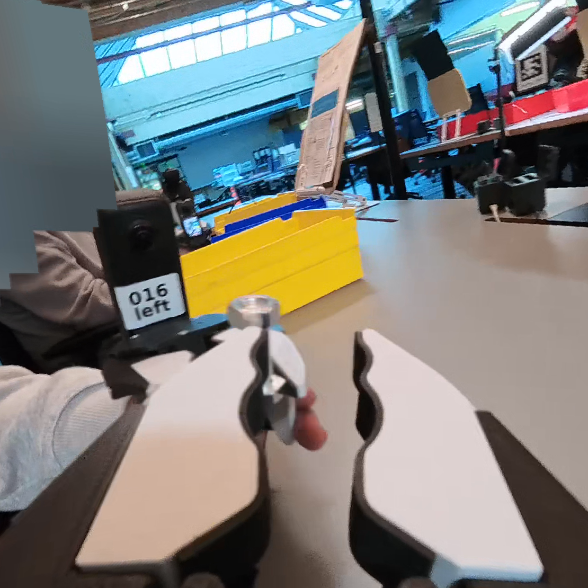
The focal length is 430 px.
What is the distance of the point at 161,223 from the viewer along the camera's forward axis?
10.49 inches

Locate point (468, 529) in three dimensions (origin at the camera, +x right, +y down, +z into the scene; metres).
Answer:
(0.029, 0.039, 0.063)

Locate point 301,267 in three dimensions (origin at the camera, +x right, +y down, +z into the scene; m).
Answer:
(0.012, -0.031, 0.606)

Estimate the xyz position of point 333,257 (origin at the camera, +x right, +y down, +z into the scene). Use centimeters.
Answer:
(6.0, -4.7, 62.6)

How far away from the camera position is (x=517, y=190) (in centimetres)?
69.5

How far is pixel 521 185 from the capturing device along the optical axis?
69.0cm

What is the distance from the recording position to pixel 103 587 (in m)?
0.056

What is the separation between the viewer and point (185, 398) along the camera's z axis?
95 mm

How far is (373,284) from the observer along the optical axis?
627mm

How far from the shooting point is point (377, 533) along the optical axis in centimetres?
6.5

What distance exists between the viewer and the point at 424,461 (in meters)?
0.077

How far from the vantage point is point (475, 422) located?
87 mm
